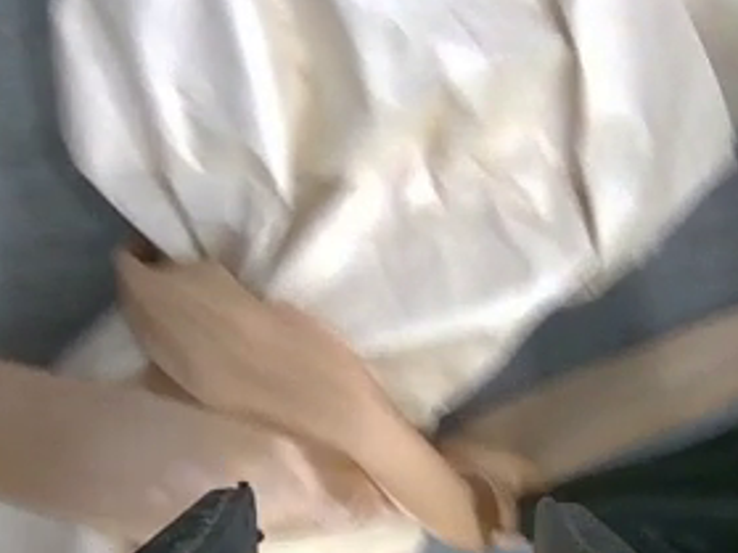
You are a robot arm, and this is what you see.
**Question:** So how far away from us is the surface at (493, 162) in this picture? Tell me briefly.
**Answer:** Roughly 22.0 cm.

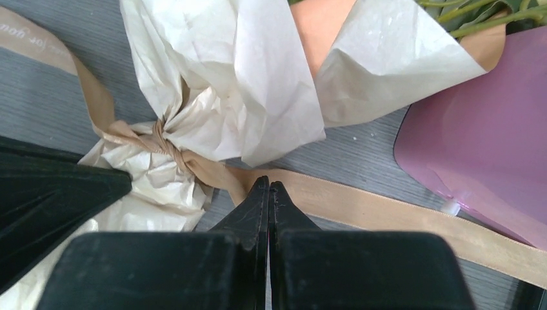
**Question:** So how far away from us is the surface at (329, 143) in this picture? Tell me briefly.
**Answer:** Roughly 18.8 cm.

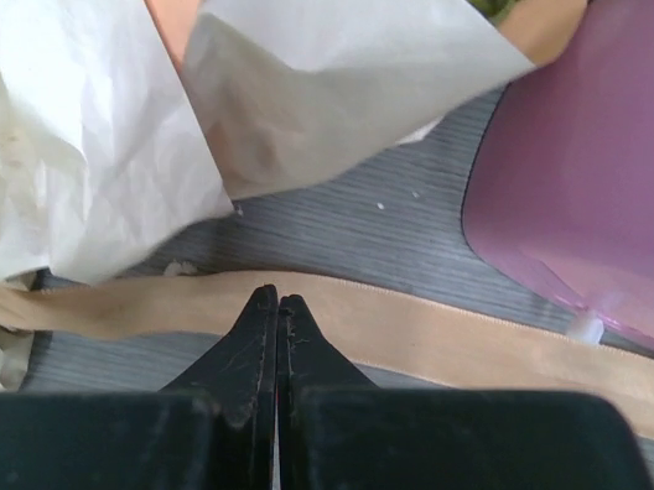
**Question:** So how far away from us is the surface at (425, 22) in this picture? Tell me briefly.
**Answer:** Roughly 9.3 cm.

